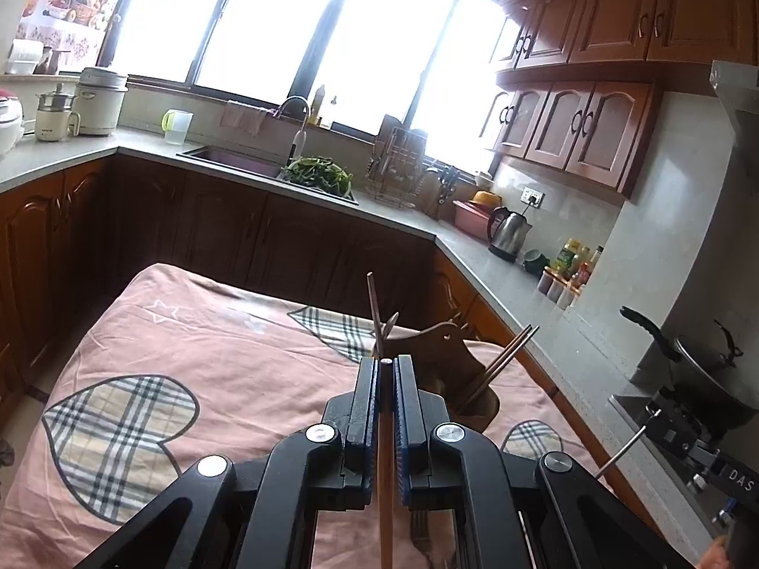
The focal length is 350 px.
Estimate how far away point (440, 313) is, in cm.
127.1
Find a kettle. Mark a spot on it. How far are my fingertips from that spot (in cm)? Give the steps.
Where the fingertips would meet: at (380, 368), depth ~ 13.1 cm
Kettle: at (507, 238), depth ~ 156.2 cm
Ahead = object depth - fingertip depth = 156.2 - 13.1 = 143.1 cm
Right of the fingertips ~ 58.7 cm
Down from the fingertips ~ -21.2 cm
Straight-line distance = sqrt(ahead**2 + right**2 + down**2) = sqrt(143.1**2 + 58.7**2 + (-21.2)**2) = 156.1 cm
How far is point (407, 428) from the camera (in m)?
0.081
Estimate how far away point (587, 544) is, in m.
0.040
